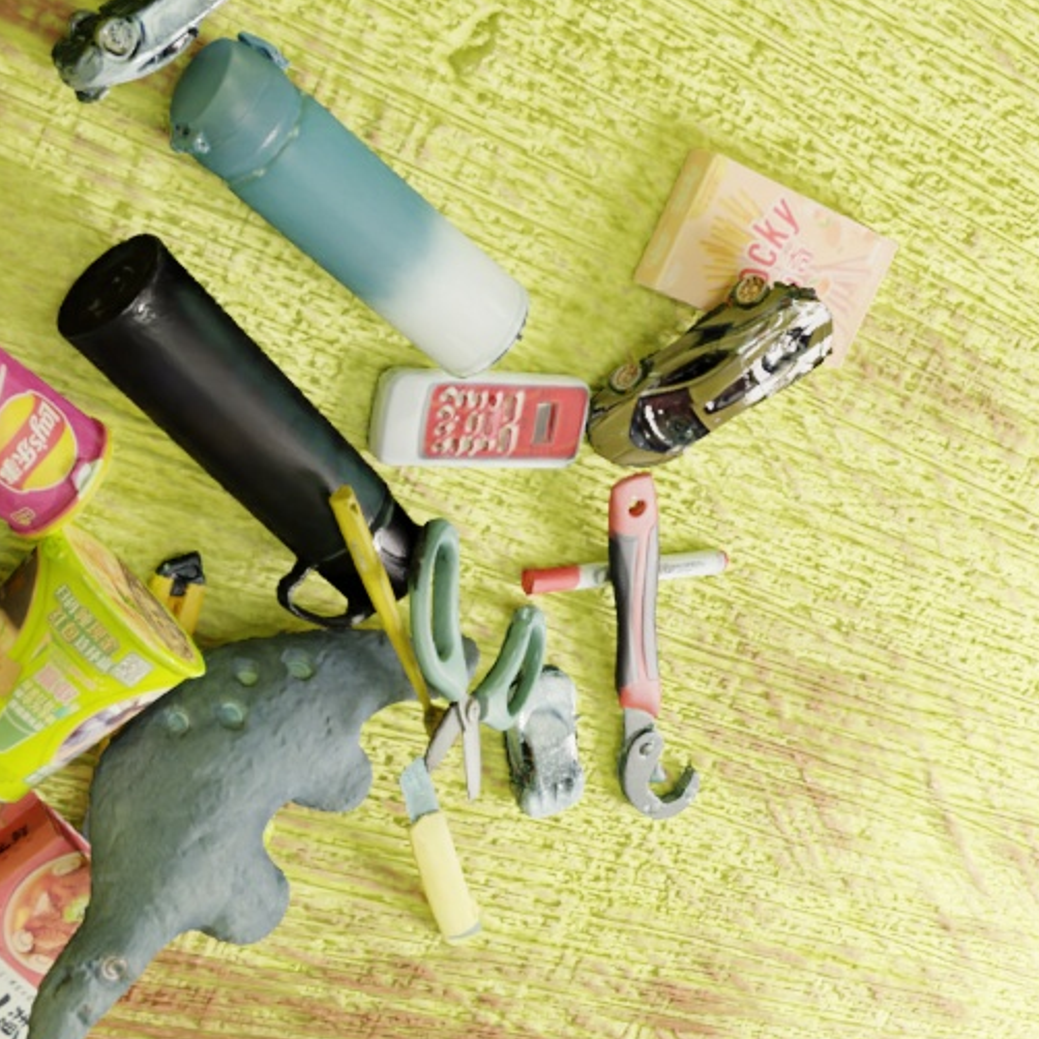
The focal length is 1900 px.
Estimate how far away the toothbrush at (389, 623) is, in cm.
104.2
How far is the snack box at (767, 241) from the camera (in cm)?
112.7
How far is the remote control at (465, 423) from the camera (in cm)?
108.5
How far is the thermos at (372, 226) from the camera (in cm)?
97.4
